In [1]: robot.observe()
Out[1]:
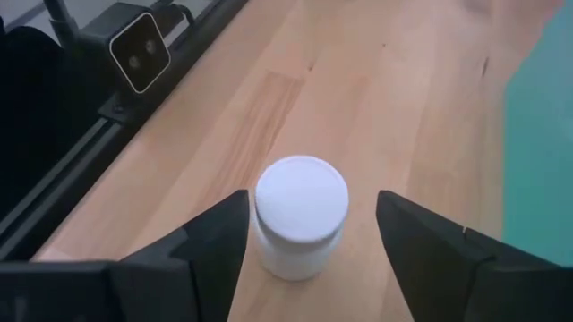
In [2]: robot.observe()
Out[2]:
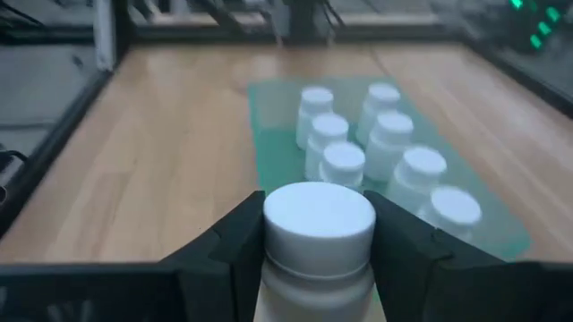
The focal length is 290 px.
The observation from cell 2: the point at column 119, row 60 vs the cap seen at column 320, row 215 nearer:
the cap seen at column 320, row 215
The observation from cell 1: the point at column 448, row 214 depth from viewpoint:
0.177 meters
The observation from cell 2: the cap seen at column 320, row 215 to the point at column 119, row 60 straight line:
0.577 meters
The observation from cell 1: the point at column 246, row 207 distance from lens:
0.105 meters
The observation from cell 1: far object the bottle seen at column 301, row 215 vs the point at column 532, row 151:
the point at column 532, row 151
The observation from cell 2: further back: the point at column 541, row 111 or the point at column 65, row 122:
the point at column 541, row 111
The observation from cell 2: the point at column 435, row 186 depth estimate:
0.251 meters
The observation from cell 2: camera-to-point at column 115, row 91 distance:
0.452 meters
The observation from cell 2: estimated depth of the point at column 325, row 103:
0.313 meters
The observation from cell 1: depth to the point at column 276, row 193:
0.106 meters
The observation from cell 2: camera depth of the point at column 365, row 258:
0.084 meters
